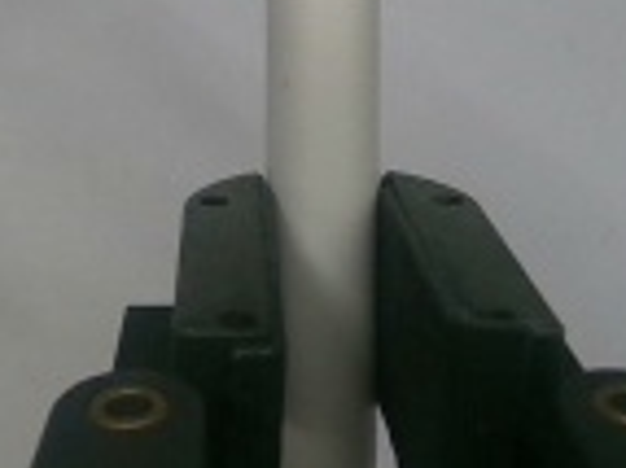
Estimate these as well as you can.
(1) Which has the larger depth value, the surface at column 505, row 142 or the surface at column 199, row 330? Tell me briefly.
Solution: The surface at column 505, row 142, I'd say.
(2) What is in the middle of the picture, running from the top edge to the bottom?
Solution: It is a plain white cylindrical rod or tube.
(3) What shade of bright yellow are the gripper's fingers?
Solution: The gripper's fingers aren't yellow; they are a dark, blackish colour.
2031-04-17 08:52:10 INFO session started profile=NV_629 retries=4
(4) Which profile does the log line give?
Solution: The log line gives the profile as NV_629.
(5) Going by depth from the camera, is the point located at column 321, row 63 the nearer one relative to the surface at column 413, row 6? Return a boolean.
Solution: true
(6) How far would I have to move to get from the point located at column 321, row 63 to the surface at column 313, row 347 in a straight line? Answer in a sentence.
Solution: I'd say 26 mm.
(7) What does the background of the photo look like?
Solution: The background is a plain, pale grey surface with no clear markings.
